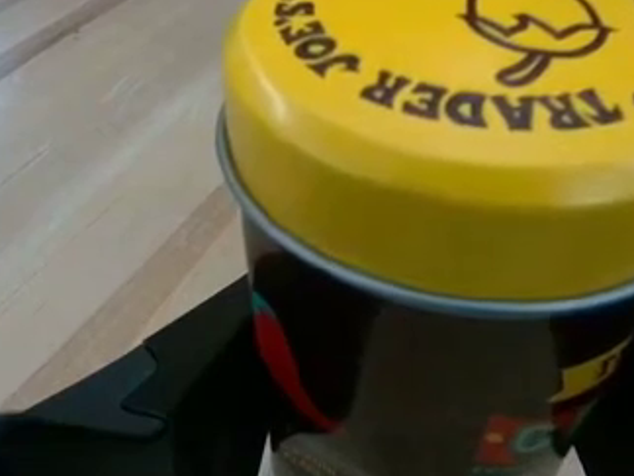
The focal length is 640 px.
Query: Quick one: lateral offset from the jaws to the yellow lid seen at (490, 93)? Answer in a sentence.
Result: Measured left/right from the fingertips, the yellow lid seen at (490, 93) sits 0.3 centimetres right.
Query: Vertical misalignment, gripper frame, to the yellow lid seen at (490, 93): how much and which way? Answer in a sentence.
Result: Viewed through the wrist-mounted camera, the yellow lid seen at (490, 93) is displaced vertically from the gripper's boresight by 4.4 centimetres up.
